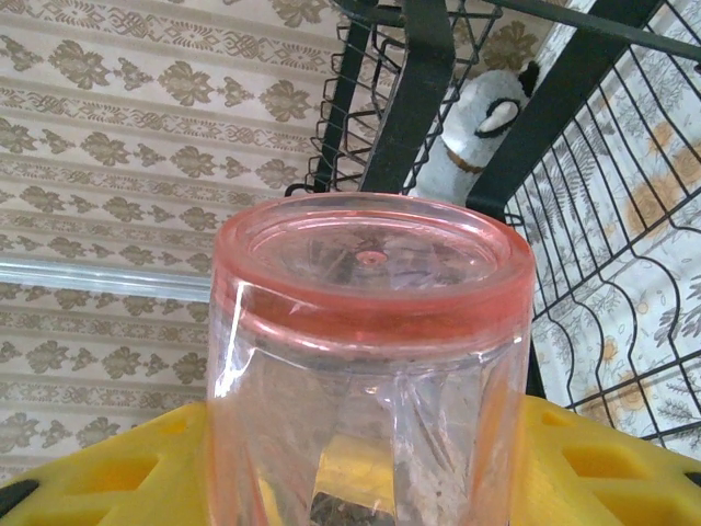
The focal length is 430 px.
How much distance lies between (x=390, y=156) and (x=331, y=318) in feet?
0.38

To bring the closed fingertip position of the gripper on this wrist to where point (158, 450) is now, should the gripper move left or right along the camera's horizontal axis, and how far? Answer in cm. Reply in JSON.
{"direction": "left", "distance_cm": 3.4}

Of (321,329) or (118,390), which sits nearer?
(321,329)

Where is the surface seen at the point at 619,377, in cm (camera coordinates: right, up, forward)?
(21.3, -9.2, 34.0)

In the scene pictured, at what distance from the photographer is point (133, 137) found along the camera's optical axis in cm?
65.3

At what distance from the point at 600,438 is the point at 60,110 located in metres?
0.76

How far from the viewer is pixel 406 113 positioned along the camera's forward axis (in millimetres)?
151

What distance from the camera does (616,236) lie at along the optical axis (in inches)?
14.18

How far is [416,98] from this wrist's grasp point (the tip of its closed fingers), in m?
0.11

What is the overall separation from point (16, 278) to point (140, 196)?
387 millimetres

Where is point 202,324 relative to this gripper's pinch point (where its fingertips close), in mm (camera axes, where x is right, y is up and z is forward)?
(-333, -100, 841)

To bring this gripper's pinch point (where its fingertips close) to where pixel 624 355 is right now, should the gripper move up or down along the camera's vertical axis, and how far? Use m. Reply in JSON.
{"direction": "down", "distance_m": 0.038}

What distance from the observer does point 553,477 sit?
6.1 centimetres

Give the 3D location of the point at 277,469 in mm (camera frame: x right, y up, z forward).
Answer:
(-12, -33, 69)

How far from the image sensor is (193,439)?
0.239ft

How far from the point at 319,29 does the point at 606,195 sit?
38.2 cm

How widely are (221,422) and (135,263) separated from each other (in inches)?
37.38

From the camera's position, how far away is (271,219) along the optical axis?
0.314 ft

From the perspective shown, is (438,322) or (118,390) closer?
(438,322)

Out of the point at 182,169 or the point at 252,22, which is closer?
the point at 252,22

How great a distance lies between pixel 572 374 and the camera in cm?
39.3

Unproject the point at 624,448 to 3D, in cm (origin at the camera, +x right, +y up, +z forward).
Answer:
(4.3, -2.9, 6.6)

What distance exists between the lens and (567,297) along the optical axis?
1.349ft

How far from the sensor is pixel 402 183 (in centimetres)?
17.7

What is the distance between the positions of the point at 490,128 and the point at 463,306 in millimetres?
457

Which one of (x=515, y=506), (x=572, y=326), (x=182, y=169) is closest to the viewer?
(x=515, y=506)

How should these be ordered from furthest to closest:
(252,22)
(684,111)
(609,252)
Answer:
(252,22) → (609,252) → (684,111)
